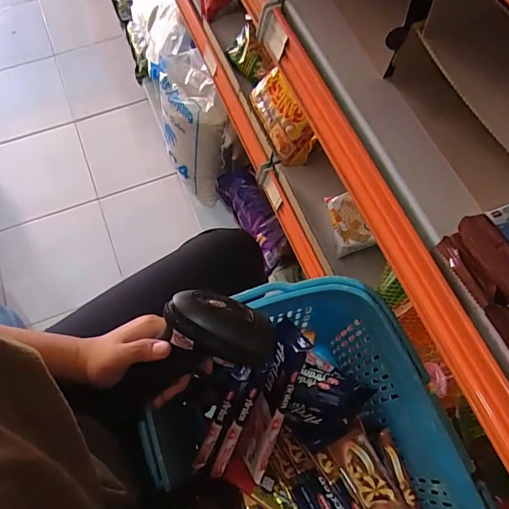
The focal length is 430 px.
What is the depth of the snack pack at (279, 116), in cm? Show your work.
Edge pixels: (262, 78), (305, 163)
Physical size: about 14.2 cm
Size in pixels = sqrt((305 - 262)^2 + (163 - 78)^2) = 95 px
Depth = focal length * physical size / size in pixels = 430 * 14.2 / 95 = 64.3 cm
